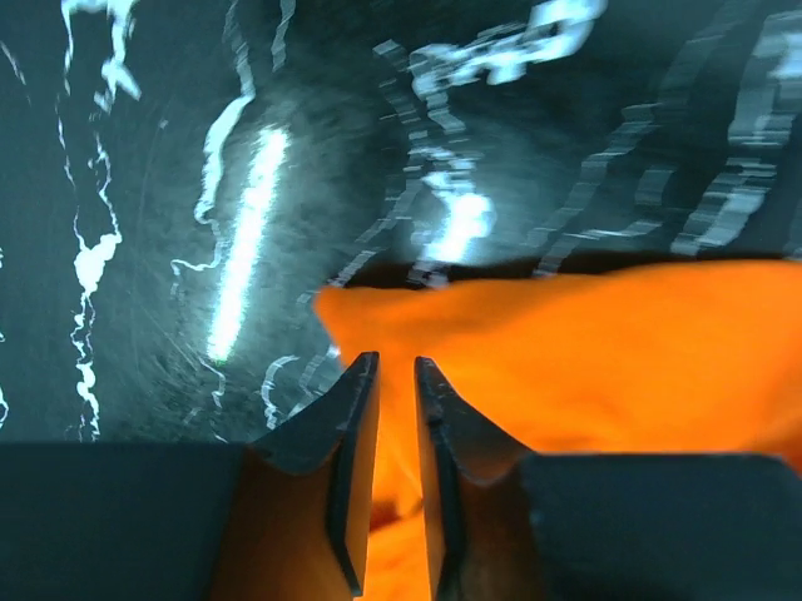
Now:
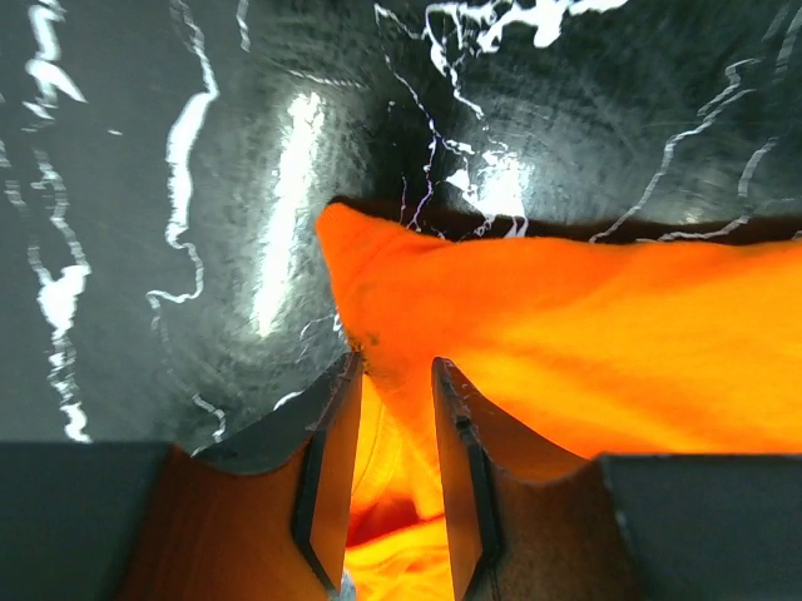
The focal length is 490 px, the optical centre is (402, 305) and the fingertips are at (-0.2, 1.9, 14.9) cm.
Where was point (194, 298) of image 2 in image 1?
[212, 268]
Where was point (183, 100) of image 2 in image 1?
[225, 104]
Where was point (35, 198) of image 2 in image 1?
[88, 175]
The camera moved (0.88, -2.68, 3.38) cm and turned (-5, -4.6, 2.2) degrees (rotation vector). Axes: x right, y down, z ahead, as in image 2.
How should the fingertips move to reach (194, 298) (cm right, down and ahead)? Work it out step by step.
Match in image 1: (212, 268)
Lens distortion: small
With the camera's turn undone = (212, 268) rotated by (5, 4.6, -2.2) degrees = (252, 233)
Shift in y = 233 - 298 = -65 px
Pixels from centre = 233 - 305 = -72 px
Depth = (focal length * move down - pixels from centre * move ahead) / shift = (490 * (-2.68) - (-72) * 3.38) / (-65) = (-1313.2 - (-243.36)) / (-65) = -1069.84 / (-65) = 16.5 cm
Right of the camera = (x - centre x) * depth / focal length = (194 - 402) * 16.5 / 490 = -7.0 cm
Down from the camera = (y - centre y) * depth / focal length = (298 - 305) * 16.5 / 490 = -0.2 cm
Offset = (right, down, depth) - fingertips = (-7.0, -0.2, 16.5) - (-0.2, 1.9, 14.9) = (-6.8, -2.1, 1.6) cm
Would the fingertips close on that exact spot? no
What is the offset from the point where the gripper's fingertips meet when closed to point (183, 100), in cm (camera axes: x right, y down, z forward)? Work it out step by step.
Match in image 1: (225, 104)
Lens distortion: small
With the camera's turn undone = (225, 104) rotated by (5, 4.6, -2.2) degrees = (254, 65)
Shift in x = 254 - 183 = 71 px
Pixels from centre = 254 - 402 = -148 px
Depth = (focal length * move right - pixels from centre * move ahead) / shift = (490 * 0.88 - (-148) * 3.38) / 71 = (431.2 - (-500.24)) / 71 = 931.44 / 71 = 13.1 cm
Right of the camera = (x - centre x) * depth / focal length = (183 - 402) * 13.1 / 490 = -5.9 cm
Down from the camera = (y - centre y) * depth / focal length = (100 - 305) * 13.1 / 490 = -5.5 cm
Offset = (right, down, depth) - fingertips = (-5.9, -5.5, 13.1) - (-0.2, 1.9, 14.9) = (-5.7, -7.4, -1.8) cm
Would the fingertips close on that exact spot? no
